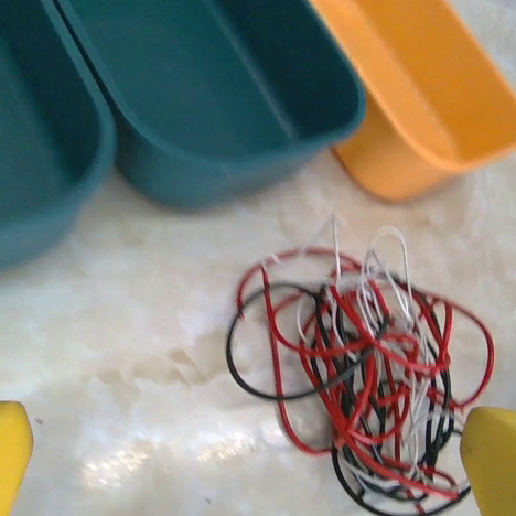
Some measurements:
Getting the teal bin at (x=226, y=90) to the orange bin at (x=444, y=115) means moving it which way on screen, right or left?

right

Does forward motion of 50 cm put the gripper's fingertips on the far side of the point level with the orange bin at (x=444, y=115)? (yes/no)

yes

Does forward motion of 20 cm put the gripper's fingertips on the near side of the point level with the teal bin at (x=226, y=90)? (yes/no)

yes

